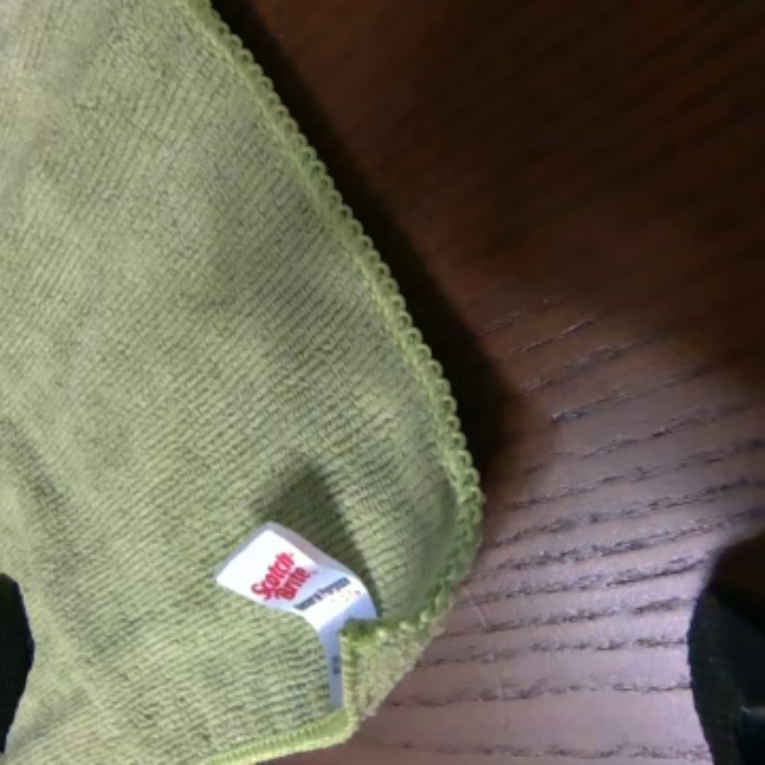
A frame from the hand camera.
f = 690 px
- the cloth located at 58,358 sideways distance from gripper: left: 0.070 m
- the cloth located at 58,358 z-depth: 0.162 m
